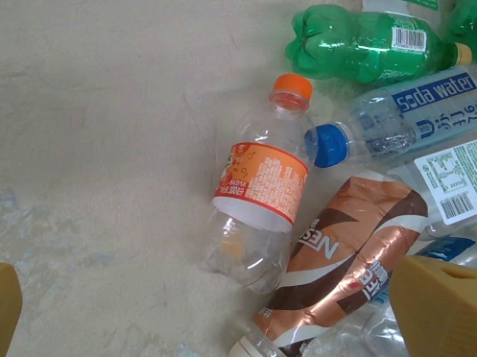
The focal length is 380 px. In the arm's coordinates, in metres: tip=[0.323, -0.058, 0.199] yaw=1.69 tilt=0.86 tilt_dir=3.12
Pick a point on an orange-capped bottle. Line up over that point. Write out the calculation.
Orange-capped bottle: at (264, 189)
Spot straight below the gripper: (155, 285)
Gap right in the image ~ 0.061 m
Gap up in the image ~ 0.057 m
Image right, in the arm's axes = (cos(yaw), sin(yaw)) = (cos(1.69), sin(1.69)) = (-0.119, 0.993)
Image up, in the arm's axes = (-sin(yaw), cos(yaw)) = (-0.993, -0.119)
Move = gap right * image right + gap up * image up = 0.061 * (-0.119, 0.993) + 0.057 * (-0.993, -0.119) = (-0.064, 0.054) m
New position = tip + move = (0.323, -0.058) + (-0.064, 0.054) = (0.259, -0.004) m
Distance to move = sqrt((-0.064)**2 + 0.054**2) = 0.084 m
Already lined up (within 0.02 m)? 0.084 >= 0.02, so no
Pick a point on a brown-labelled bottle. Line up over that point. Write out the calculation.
Brown-labelled bottle: at (345, 266)
Spot straight below the gripper: (155, 285)
Gap right in the image ~ 0.115 m
Gap up in the image ~ 0.011 m
Image right, in the arm's axes = (cos(yaw), sin(yaw)) = (cos(1.69), sin(1.69)) = (-0.119, 0.993)
Image up, in the arm's axes = (-sin(yaw), cos(yaw)) = (-0.993, -0.119)
Move = gap right * image right + gap up * image up = 0.115 * (-0.119, 0.993) + 0.011 * (-0.993, -0.119) = (-0.025, 0.113) m
New position = tip + move = (0.323, -0.058) + (-0.025, 0.113) = (0.298, 0.055) m
Distance to move = sqrt((-0.025)**2 + 0.113**2) = 0.116 m
Already lined up (within 0.02 m)? 0.116 >= 0.02, so no
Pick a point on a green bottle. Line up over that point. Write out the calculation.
Green bottle: at (365, 45)
Spot straight below the gripper: (155, 285)
Gap right in the image ~ 0.153 m
Gap up in the image ~ 0.180 m
Image right, in the arm's axes = (cos(yaw), sin(yaw)) = (cos(1.69), sin(1.69)) = (-0.119, 0.993)
Image up, in the arm's axes = (-sin(yaw), cos(yaw)) = (-0.993, -0.119)
Move = gap right * image right + gap up * image up = 0.153 * (-0.119, 0.993) + 0.180 * (-0.993, -0.119) = (-0.197, 0.131) m
New position = tip + move = (0.323, -0.058) + (-0.197, 0.131) = (0.126, 0.073) m
Distance to move = sqrt((-0.197)**2 + 0.131**2) = 0.237 m
Already lined up (within 0.02 m)? 0.237 >= 0.02, so no
